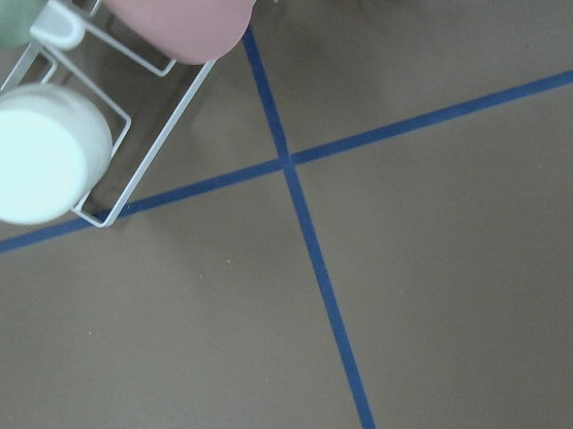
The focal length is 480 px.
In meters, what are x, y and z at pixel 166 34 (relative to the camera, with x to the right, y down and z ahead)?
(-0.070, -0.106, 0.280)

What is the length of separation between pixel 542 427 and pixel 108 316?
0.352m

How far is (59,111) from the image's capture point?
0.238 m

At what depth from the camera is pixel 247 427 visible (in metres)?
0.381

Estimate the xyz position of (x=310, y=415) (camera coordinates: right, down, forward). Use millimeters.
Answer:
(19, 159, 380)

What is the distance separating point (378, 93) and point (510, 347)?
22.3 centimetres

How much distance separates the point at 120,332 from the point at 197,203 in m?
0.122

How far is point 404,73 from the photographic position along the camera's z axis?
1.243 ft

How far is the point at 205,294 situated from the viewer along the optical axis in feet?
1.254

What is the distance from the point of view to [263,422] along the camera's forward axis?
38.1 cm

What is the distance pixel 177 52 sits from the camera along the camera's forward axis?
305mm

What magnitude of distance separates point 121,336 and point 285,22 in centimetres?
28.4

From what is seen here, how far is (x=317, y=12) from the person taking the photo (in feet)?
1.249

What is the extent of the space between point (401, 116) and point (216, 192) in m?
0.157

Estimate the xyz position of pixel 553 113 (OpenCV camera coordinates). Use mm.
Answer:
(206, -78, 376)

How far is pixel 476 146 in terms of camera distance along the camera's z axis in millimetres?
378

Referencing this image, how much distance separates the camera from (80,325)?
0.384 meters

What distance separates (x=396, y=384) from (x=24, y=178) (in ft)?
0.988
